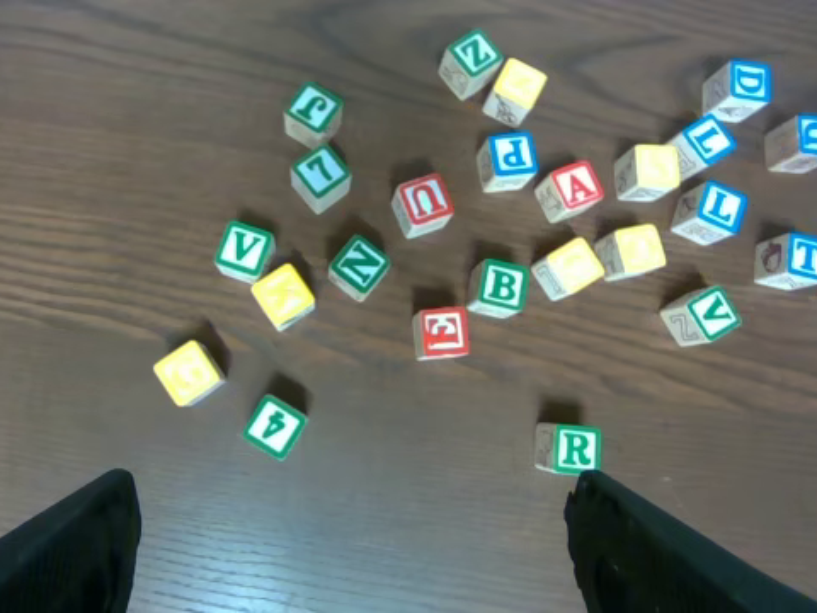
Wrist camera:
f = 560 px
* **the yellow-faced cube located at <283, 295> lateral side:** left
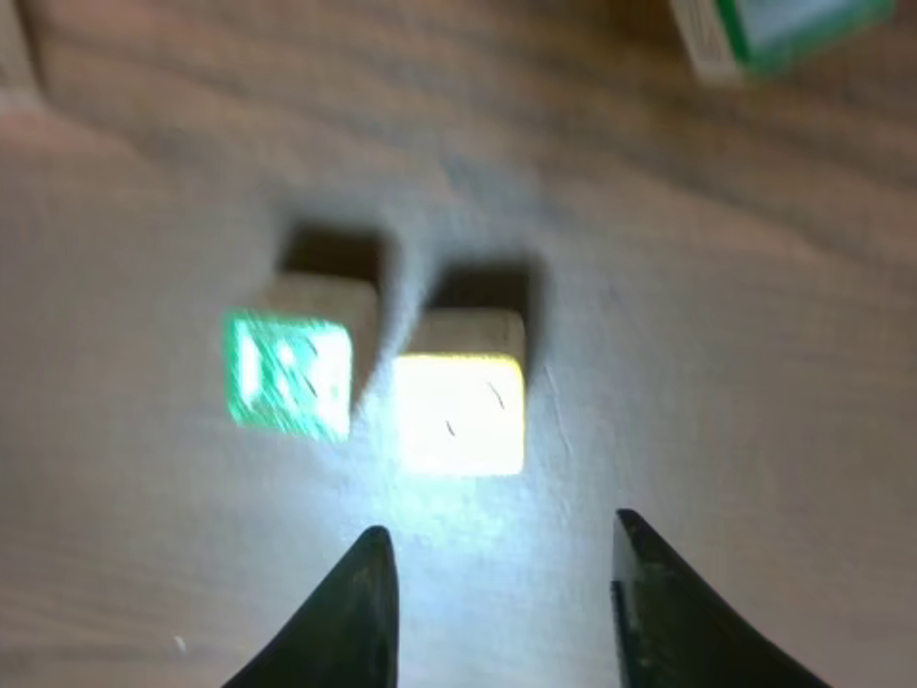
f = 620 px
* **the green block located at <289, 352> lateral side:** left
